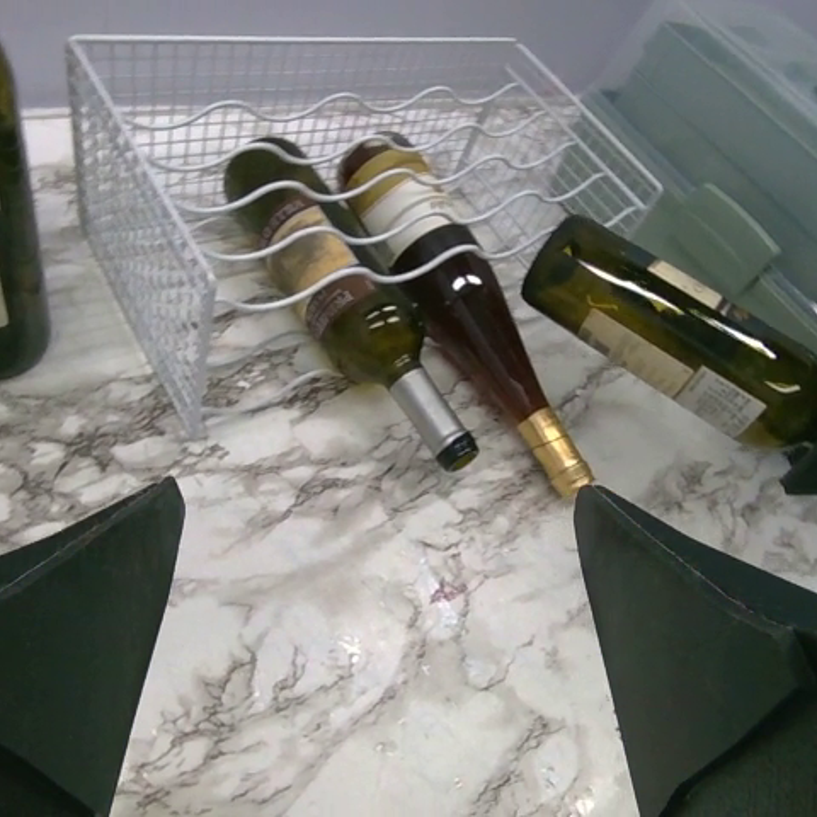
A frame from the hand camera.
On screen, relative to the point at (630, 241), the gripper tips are lower.
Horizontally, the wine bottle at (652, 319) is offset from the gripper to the right.
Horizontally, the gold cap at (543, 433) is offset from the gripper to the right.
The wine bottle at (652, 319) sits 0.430 m from the camera.
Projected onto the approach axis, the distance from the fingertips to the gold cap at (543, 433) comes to 0.220 m.
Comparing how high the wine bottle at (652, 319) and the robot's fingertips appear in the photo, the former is higher.
